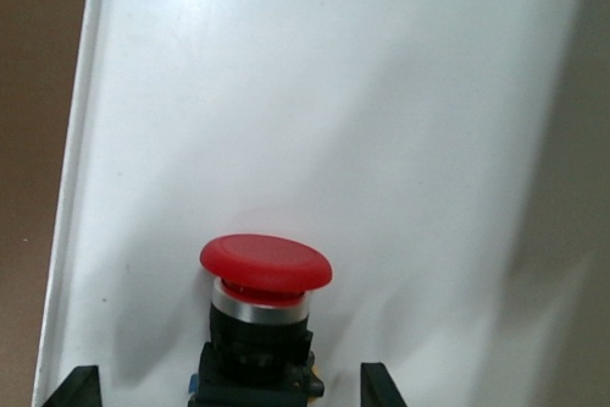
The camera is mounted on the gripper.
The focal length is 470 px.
### What would it take, sideways and vertically, for the arm to point at the drawer near 381,93 (cm)? Tell me briefly.
Correction is 5.0 cm to the right and 9.6 cm up.

### Q: lateral offset of the button near 248,380 from the end effector's fingertips. (in cm) Tell me briefly.
Close to 0.7 cm to the right.

